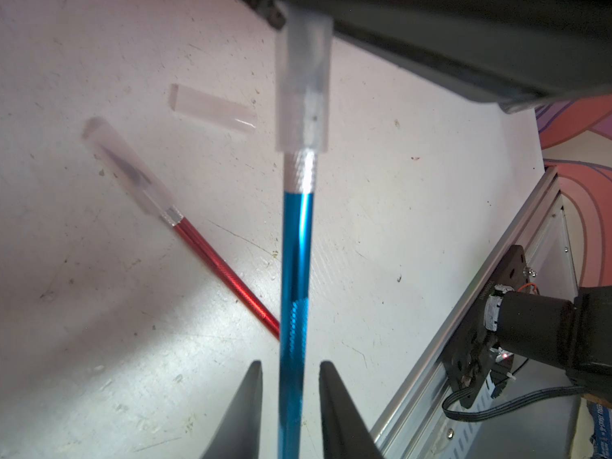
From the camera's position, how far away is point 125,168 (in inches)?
4.57

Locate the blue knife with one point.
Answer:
(295,254)

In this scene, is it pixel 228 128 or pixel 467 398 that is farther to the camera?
pixel 467 398

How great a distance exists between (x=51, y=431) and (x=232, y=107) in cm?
15.6

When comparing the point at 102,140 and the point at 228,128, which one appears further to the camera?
the point at 228,128

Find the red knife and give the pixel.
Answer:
(224, 276)

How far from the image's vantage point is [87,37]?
10.8cm

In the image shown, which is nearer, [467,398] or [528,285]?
[467,398]

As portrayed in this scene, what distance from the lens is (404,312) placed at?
9.39 inches

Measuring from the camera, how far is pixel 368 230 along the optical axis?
0.21 m

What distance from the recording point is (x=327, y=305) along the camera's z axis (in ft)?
0.62

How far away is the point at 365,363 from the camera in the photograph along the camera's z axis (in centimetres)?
21.1

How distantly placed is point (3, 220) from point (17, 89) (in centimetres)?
4.7

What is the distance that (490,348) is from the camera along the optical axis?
303 mm

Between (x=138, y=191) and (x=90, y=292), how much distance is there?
45mm

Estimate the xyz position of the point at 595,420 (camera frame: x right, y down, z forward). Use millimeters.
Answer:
(561, 346, 565)

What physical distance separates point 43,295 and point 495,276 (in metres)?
0.39

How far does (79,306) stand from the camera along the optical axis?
10.9 cm

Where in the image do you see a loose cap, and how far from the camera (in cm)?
[212, 108], 13.8 cm

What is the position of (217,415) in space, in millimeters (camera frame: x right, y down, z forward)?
(-47, 93, 144)
